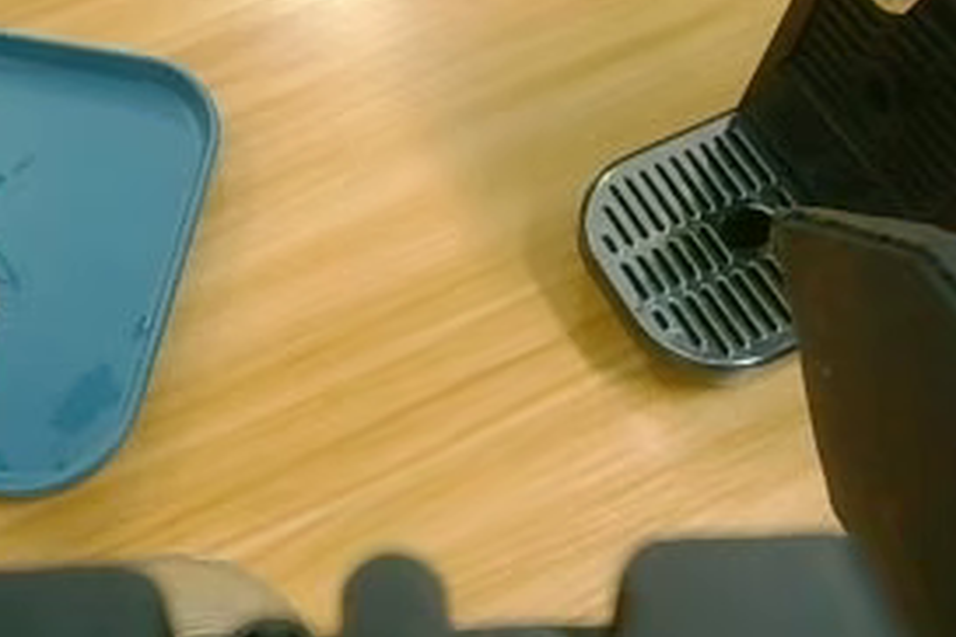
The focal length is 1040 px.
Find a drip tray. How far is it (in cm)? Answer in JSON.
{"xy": [681, 211], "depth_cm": 34.2}
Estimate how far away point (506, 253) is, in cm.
36.4
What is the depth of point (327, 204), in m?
0.371
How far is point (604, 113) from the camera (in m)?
0.388
